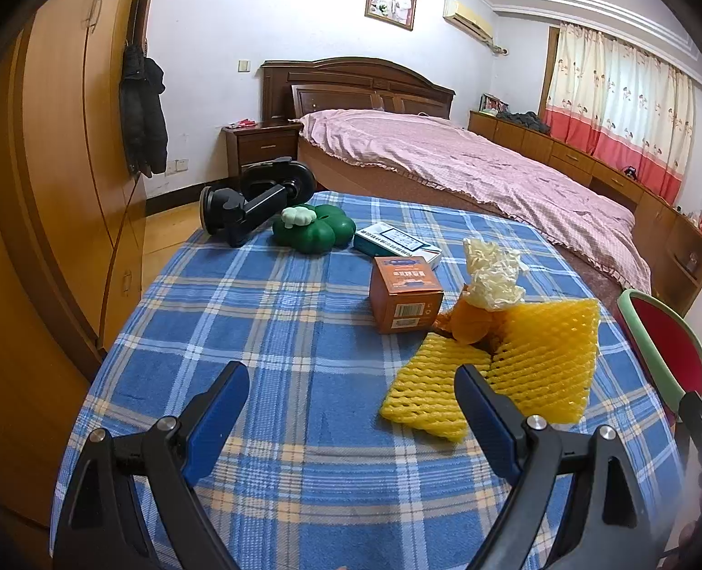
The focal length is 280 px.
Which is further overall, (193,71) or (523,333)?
(193,71)

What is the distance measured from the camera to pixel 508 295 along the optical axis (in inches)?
6.82

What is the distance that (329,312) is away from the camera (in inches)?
9.26

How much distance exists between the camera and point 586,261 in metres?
0.588

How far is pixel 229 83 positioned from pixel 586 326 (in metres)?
2.106

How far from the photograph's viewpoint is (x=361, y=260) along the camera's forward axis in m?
0.300

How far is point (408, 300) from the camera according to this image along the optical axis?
0.197 meters

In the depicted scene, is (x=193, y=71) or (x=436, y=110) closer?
(x=193, y=71)

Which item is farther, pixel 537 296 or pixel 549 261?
pixel 549 261

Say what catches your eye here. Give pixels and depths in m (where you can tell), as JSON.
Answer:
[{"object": "black phone mount", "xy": [256, 197]}, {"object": "small orange box", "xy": [404, 294], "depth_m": 0.195}, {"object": "wardrobe", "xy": [51, 168]}, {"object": "orange wrapper", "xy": [471, 324], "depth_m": 0.199}, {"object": "teal-and-white box", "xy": [397, 243], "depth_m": 0.296}, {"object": "green clover-shaped toy", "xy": [315, 228], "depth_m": 0.294}]

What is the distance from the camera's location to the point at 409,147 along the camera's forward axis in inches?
46.68

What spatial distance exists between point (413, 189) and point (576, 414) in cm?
102.7

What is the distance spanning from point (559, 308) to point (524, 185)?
3.747 feet

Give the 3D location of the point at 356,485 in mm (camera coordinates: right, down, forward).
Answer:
(3, 111, 127)

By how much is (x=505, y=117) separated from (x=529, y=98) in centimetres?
54.7

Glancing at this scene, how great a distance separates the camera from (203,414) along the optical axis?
0.072m

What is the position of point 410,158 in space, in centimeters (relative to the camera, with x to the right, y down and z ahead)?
(25.0, -53.0, 107.3)

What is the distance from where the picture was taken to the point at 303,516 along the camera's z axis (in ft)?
0.358
